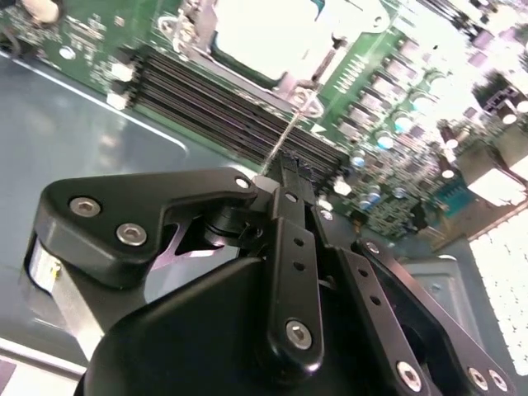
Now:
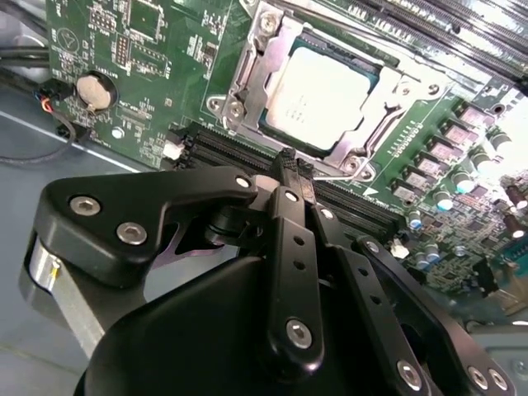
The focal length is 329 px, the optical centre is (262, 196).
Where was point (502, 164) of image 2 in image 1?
[437, 105]
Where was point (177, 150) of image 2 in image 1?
[127, 71]
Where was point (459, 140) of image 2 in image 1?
[400, 77]
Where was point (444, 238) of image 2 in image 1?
[385, 179]
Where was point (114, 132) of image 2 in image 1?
[63, 52]
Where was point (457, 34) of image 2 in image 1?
out of view
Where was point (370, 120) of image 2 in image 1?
[317, 50]
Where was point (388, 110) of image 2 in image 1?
[335, 41]
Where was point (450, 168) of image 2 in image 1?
[392, 107]
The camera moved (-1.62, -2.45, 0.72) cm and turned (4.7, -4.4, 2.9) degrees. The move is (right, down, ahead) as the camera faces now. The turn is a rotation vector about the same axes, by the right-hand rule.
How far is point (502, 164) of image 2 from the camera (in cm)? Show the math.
Same point in image 1: (437, 105)
Lens distortion: small
Without the rotation = (437, 105) rotated by (-4.7, 4.4, -2.9) degrees = (462, 121)
Shift in y = 121 - 164 = -43 px
Pixels from centre = 121 - 196 = -75 px
Depth = (focal length * move down - pixels from centre * move ahead) / shift = (329 * (-2.45) - (-75) * 0.72) / (-43) = (-806.05 - (-54)) / (-43) = -752.05 / (-43) = 17.5 cm
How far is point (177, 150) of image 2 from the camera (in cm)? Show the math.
Same point in image 1: (127, 71)
Lens distortion: small
Without the rotation = (127, 71) rotated by (-4.7, 4.4, -2.9) degrees = (154, 110)
Shift in y = 110 - 150 = -40 px
Pixels from centre = 110 - 196 = -86 px
Depth = (focal length * move down - pixels from centre * move ahead) / shift = (329 * (-2.45) - (-86) * 0.72) / (-40) = (-806.05 - (-61.92)) / (-40) = -744.13 / (-40) = 18.6 cm
